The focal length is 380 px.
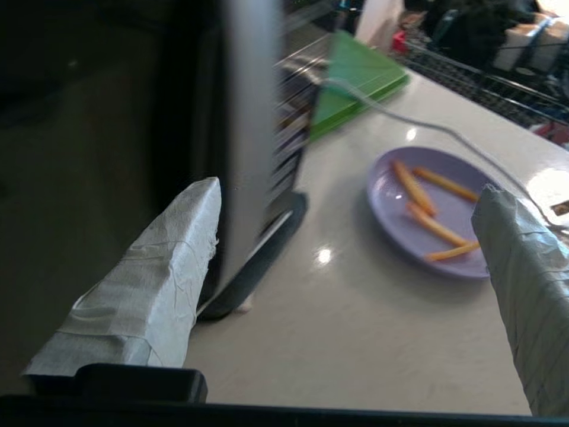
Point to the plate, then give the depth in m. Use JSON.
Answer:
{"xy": [453, 212], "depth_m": 0.469}

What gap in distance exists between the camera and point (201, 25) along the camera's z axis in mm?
134

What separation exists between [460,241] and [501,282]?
0.348 meters

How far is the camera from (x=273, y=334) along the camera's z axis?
328mm

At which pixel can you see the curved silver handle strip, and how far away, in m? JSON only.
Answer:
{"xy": [248, 119], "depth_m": 0.157}

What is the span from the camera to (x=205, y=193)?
121 millimetres

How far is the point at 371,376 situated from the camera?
31.7cm

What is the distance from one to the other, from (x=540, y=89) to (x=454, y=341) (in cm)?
95.8

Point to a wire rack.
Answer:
[499,89]

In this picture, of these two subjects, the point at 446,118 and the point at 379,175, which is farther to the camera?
the point at 446,118

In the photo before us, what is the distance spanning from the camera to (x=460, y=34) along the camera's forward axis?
1032 mm

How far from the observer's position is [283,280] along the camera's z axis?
36.6cm

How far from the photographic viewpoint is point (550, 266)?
0.290 ft

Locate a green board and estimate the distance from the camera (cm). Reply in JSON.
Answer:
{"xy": [357, 83], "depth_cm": 59.2}

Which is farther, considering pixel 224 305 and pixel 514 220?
pixel 224 305

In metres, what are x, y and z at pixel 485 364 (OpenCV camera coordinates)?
(0.187, 0.141, 0.343)

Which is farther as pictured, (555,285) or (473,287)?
(473,287)

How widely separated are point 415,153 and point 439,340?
0.830 feet

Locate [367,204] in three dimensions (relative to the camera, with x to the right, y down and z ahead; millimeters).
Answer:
(99, -11, 450)

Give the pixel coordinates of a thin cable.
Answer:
(446, 130)

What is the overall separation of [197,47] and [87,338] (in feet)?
0.348

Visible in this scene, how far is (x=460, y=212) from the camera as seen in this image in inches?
18.54
